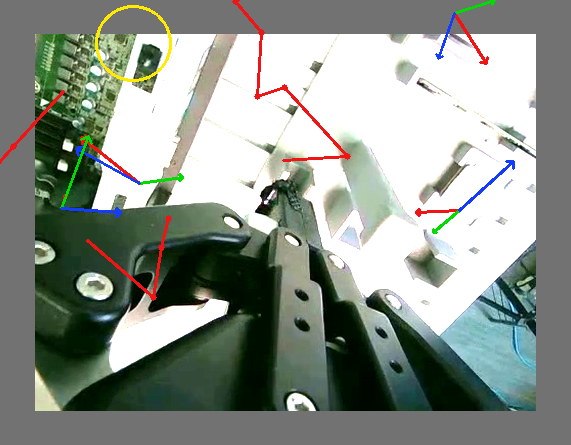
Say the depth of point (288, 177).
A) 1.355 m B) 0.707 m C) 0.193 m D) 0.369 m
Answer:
D)
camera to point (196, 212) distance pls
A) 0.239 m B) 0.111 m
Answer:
B)
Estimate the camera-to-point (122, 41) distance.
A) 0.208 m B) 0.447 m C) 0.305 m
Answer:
C)
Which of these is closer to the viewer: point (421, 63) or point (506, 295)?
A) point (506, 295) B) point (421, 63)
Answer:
B)
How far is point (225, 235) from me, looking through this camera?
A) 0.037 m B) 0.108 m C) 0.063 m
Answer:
B)
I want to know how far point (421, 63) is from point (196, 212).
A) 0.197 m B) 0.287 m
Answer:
B)
